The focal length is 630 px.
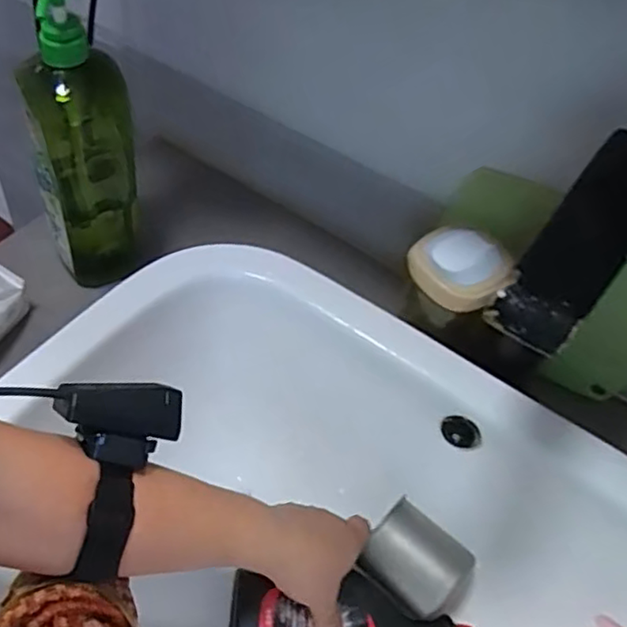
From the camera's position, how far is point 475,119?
594 millimetres

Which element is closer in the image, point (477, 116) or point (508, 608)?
point (508, 608)

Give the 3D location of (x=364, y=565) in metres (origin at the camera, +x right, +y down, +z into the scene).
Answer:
(0.034, 0.196, 0.497)

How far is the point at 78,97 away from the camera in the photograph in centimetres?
49.1

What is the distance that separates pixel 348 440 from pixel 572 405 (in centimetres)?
20.1

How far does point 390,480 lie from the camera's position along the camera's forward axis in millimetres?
555

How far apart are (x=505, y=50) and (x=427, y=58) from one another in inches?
2.71

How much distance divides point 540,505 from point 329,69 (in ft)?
1.323

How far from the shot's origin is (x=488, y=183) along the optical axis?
1.865ft

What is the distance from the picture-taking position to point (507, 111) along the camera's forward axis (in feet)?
1.862

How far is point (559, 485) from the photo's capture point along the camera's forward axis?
0.517 m

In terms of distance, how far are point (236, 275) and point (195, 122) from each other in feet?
0.865

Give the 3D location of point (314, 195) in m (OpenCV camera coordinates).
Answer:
(-0.008, -0.124, 0.701)

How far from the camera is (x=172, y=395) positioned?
1.193ft

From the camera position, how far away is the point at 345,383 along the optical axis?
553mm

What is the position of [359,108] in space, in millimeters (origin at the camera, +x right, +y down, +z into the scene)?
(33, -191, 632)

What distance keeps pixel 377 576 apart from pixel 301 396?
0.510 feet

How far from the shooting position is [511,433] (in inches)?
20.69

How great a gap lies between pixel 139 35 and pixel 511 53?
0.398m
